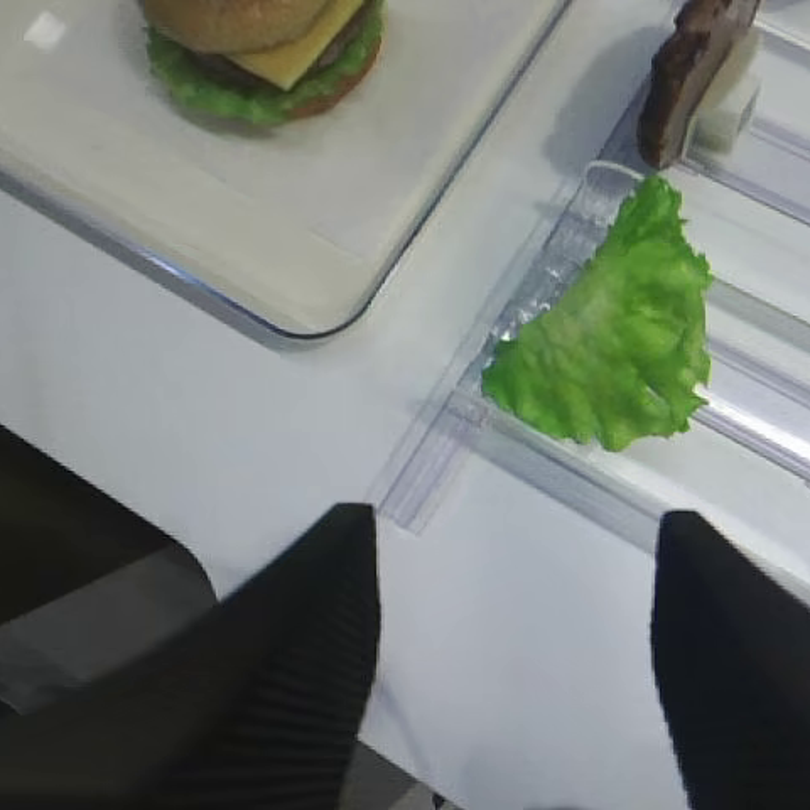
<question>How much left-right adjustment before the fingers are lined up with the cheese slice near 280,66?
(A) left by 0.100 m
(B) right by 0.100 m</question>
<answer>(A)</answer>
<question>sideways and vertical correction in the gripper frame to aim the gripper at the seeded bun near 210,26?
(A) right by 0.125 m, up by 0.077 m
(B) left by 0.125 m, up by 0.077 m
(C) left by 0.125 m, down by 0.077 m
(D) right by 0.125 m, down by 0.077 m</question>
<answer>(B)</answer>
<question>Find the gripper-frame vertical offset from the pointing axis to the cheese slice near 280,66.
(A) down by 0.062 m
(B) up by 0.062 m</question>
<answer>(B)</answer>
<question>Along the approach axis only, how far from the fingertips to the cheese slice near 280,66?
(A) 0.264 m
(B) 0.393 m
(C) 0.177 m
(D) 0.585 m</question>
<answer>(A)</answer>
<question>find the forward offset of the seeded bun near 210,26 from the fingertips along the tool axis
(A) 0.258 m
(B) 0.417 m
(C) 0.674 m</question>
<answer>(A)</answer>
